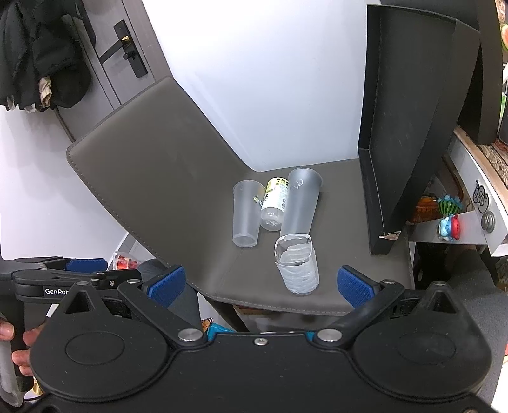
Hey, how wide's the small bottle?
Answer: 54 mm
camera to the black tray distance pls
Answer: 306 mm
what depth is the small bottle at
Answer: 540 mm
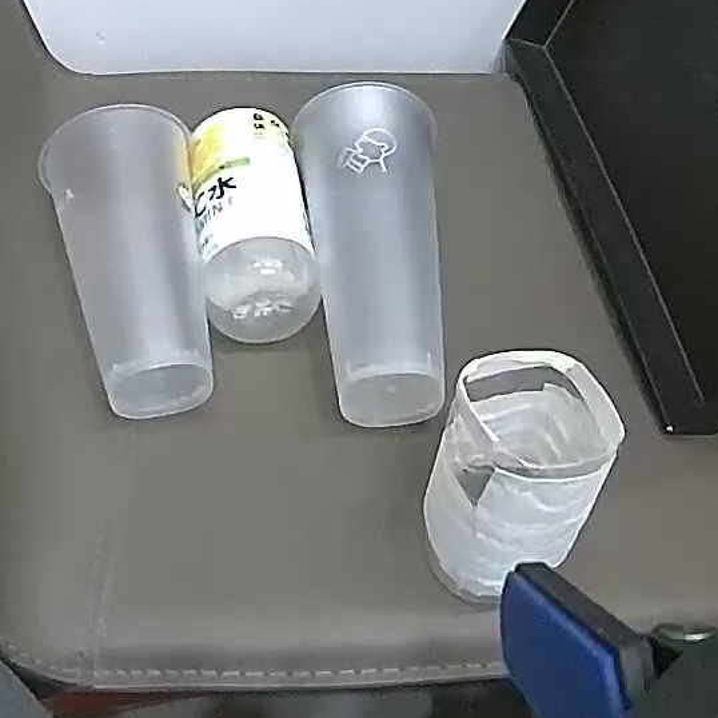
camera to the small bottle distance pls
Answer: 511 mm
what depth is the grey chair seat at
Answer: 450 mm
